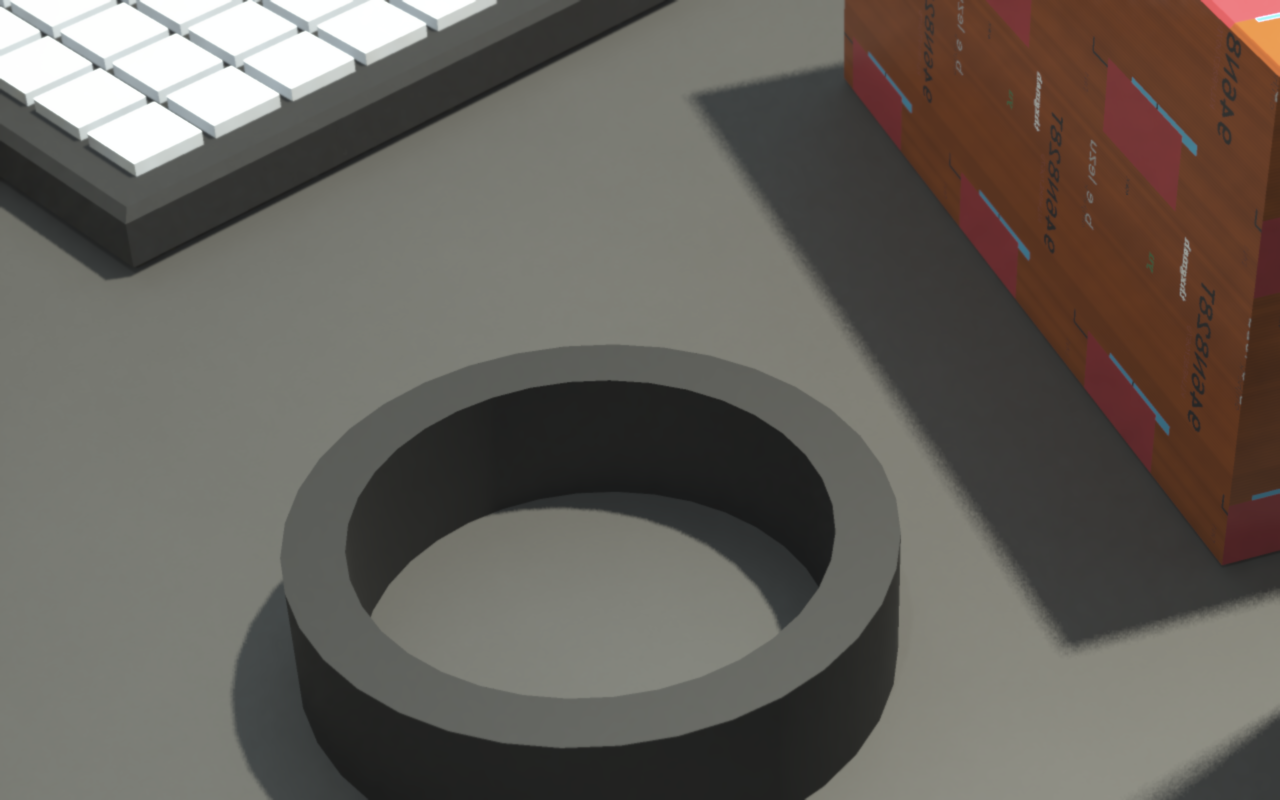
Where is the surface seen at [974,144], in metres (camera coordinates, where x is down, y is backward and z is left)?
(-0.048, -0.512, -0.062)

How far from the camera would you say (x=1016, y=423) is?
0.48m

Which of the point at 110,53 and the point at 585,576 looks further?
the point at 110,53

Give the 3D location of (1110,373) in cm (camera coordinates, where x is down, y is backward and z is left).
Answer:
(-0.5, -47.5, -8.1)

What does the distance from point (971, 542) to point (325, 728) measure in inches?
4.45

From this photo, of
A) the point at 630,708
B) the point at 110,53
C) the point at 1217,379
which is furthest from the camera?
the point at 110,53

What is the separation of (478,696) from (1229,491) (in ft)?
0.42

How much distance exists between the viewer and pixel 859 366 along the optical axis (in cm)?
49.6

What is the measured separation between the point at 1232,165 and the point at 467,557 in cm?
14.1

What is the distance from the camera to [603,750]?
389mm

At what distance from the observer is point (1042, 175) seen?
484 millimetres

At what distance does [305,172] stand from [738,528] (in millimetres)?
137

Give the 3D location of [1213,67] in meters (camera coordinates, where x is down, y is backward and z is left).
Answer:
(-0.050, -0.411, -0.086)

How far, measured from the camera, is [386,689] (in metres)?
0.40

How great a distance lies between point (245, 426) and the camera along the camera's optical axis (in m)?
0.49

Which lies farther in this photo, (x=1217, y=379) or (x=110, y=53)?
(x=110, y=53)

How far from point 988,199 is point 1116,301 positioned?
0.05 m

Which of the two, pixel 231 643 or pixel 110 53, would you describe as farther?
pixel 110 53

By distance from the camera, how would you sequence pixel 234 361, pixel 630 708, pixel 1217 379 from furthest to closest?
pixel 234 361
pixel 1217 379
pixel 630 708

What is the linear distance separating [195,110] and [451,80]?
0.179 ft

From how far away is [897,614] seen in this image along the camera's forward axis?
0.43 m

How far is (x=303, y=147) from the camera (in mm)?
545

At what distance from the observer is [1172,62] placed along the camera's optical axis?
1.392 ft
